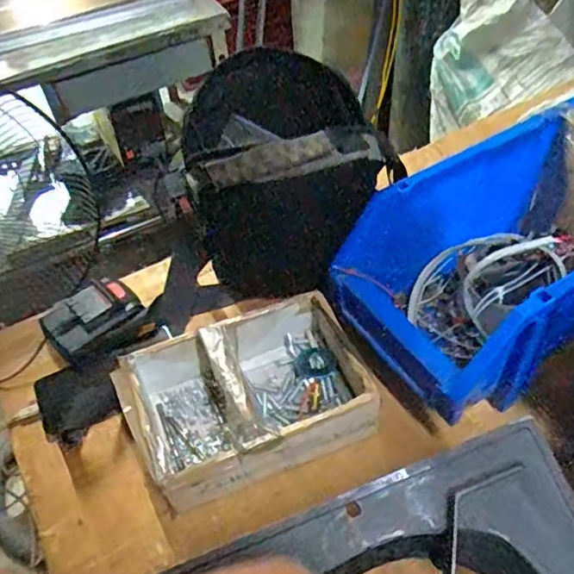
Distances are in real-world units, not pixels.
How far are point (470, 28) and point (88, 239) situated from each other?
122.4 cm

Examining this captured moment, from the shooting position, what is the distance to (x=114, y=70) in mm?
1412

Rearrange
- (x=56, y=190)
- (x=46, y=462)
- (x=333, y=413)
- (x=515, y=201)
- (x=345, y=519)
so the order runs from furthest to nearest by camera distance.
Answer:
1. (x=56, y=190)
2. (x=515, y=201)
3. (x=46, y=462)
4. (x=333, y=413)
5. (x=345, y=519)

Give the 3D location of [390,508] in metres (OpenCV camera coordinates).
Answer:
(0.073, 0.155, 0.409)

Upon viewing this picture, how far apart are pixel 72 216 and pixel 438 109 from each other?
3.656ft

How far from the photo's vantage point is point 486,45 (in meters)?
1.31

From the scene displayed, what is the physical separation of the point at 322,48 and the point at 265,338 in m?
1.44

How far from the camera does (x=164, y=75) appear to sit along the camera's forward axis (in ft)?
5.00

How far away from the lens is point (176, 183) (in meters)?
0.63

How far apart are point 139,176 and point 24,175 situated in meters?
0.37

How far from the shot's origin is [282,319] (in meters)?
0.66

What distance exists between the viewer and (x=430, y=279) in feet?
2.32

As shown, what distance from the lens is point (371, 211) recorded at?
590 millimetres

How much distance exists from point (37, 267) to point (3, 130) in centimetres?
42.4

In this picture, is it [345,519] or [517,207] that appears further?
[517,207]

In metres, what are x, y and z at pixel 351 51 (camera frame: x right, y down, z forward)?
(0.192, -0.703, 1.745)

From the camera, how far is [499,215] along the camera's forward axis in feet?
2.33

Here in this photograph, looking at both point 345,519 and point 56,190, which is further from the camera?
point 56,190

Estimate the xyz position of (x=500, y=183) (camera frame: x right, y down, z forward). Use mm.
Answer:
(246, -120, 675)

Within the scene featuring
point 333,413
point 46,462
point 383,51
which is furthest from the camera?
point 383,51

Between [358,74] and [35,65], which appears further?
[358,74]

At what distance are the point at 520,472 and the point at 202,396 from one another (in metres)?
0.34

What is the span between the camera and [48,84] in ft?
4.49
